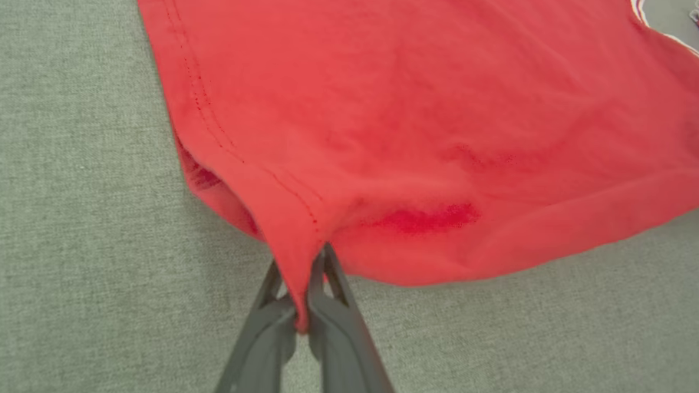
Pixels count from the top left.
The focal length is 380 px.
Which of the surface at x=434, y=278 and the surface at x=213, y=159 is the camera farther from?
the surface at x=434, y=278

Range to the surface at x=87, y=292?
approximately 4.6 inches

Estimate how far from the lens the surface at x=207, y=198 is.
approximately 5.4 inches

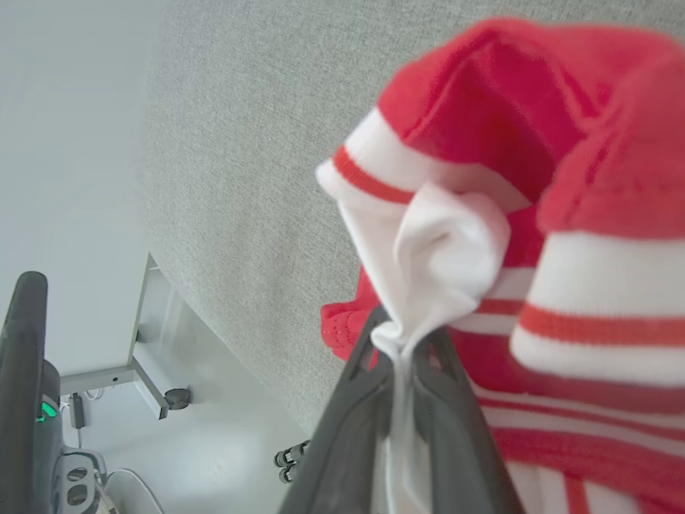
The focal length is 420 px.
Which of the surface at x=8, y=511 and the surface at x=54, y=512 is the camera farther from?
the surface at x=54, y=512

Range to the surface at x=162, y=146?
approximately 15.1 inches

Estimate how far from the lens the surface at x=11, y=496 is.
approximately 7.2 inches

